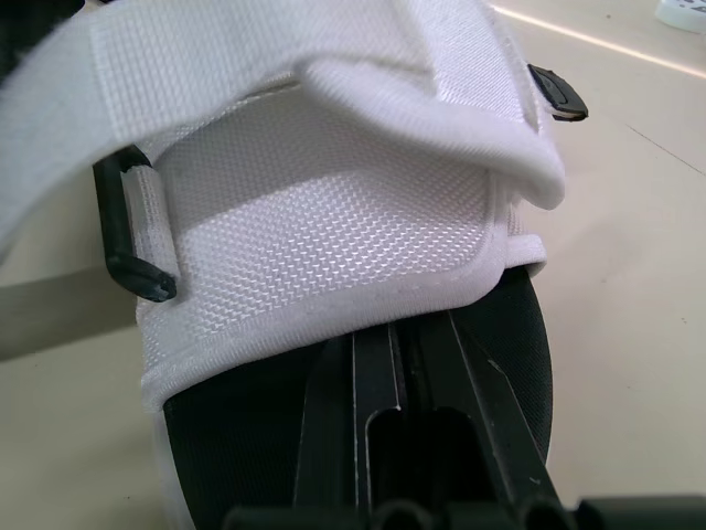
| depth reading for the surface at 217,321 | 79 mm |
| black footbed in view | true |
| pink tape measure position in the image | not in view |
